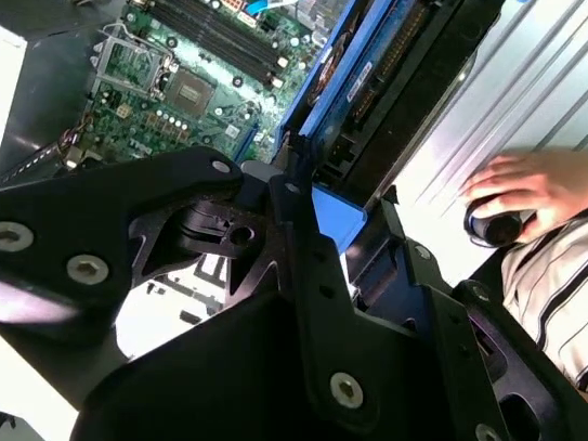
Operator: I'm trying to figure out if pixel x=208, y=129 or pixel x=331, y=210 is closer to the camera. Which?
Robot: pixel x=331, y=210
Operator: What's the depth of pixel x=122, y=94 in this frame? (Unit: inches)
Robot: 18.1
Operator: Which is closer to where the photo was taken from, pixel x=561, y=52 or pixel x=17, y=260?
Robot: pixel x=17, y=260
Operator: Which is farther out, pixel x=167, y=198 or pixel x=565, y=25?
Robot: pixel x=565, y=25
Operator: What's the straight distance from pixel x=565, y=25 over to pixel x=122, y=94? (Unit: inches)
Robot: 18.4
